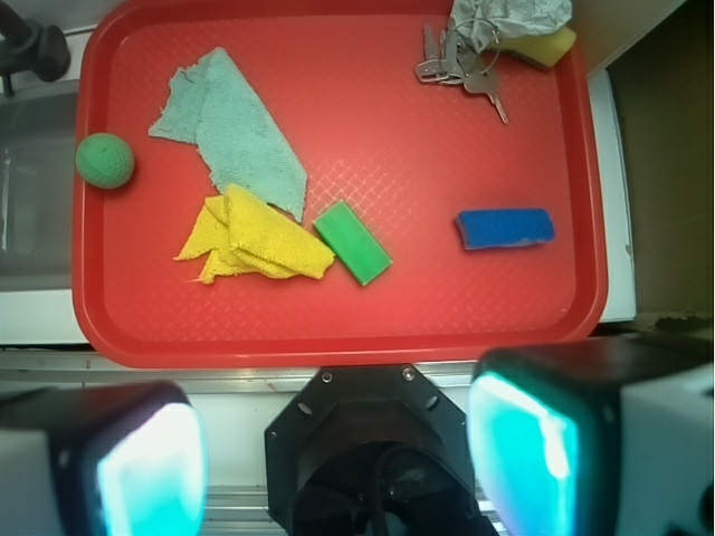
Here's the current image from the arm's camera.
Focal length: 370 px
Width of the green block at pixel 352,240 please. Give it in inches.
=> About 1.1 in
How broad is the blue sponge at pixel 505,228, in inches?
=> About 1.1 in
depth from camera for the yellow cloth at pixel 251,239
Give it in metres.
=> About 0.239 m
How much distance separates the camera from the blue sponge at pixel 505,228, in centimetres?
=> About 27.7 cm
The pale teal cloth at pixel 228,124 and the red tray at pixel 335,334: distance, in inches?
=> About 7.0 in
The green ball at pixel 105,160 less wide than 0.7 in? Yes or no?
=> No
